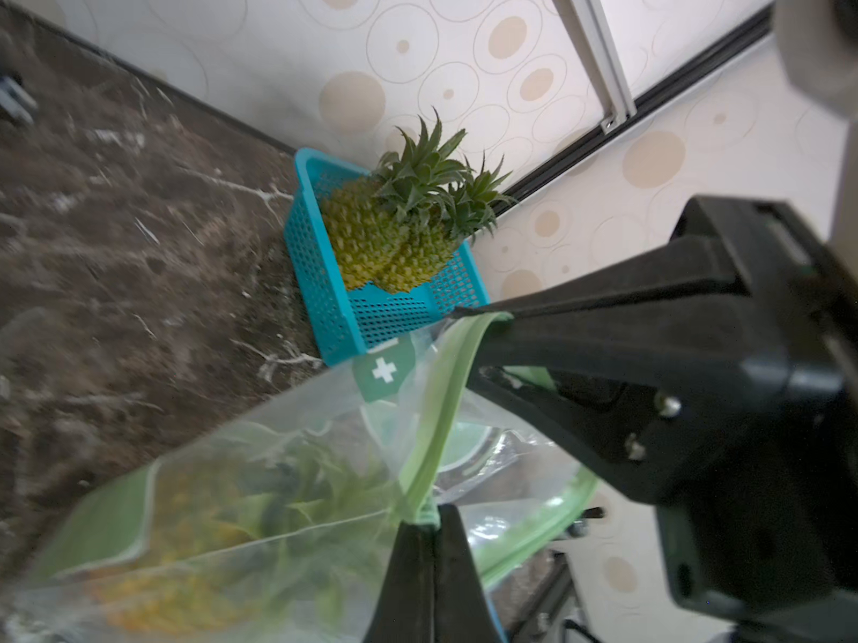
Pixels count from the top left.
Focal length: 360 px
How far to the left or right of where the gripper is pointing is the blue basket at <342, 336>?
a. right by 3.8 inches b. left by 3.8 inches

b

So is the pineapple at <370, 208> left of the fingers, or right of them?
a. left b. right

a

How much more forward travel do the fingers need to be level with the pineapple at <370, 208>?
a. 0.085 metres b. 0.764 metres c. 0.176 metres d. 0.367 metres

d

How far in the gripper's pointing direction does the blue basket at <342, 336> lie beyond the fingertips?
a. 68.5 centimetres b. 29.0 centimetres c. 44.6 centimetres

b

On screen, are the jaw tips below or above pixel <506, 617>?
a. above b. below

a

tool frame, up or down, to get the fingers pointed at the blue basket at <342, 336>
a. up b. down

b

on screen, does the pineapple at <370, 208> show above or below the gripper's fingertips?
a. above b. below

a

